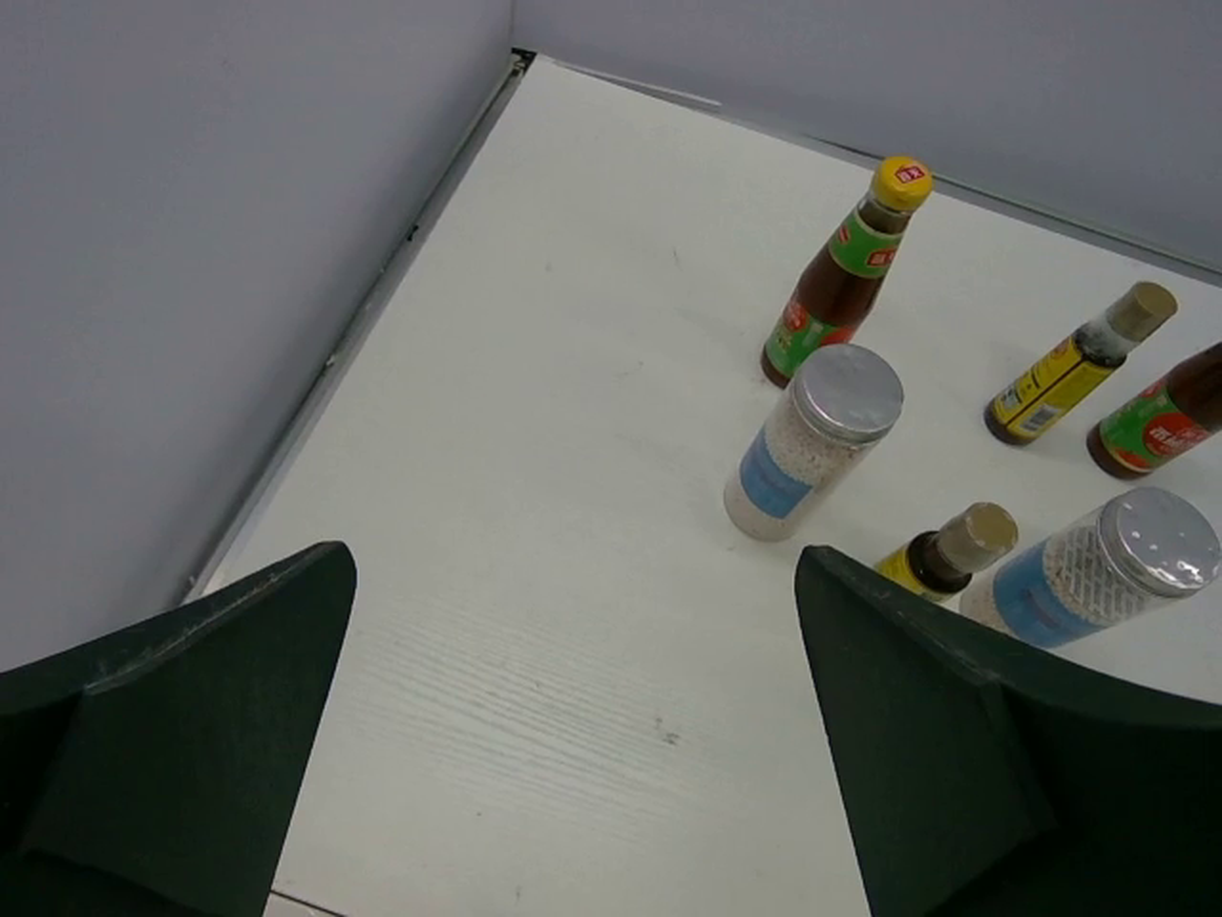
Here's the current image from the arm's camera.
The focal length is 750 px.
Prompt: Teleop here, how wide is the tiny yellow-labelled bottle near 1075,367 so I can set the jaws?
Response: approximately 3.8 centimetres

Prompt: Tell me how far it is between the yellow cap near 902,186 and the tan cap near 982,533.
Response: approximately 19.0 centimetres

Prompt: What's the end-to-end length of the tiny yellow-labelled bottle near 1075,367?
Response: approximately 14.8 centimetres

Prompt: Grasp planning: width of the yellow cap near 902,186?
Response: approximately 3.1 centimetres

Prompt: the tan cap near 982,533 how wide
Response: approximately 3.6 centimetres

